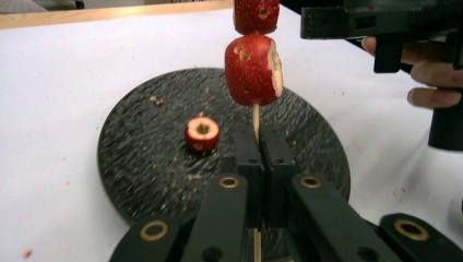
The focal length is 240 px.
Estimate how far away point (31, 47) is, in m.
0.28
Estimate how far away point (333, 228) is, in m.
0.05
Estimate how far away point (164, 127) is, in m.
0.21
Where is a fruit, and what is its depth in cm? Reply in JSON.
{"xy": [252, 63], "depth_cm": 8.6}
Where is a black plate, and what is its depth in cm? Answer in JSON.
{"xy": [155, 175], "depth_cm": 17.5}
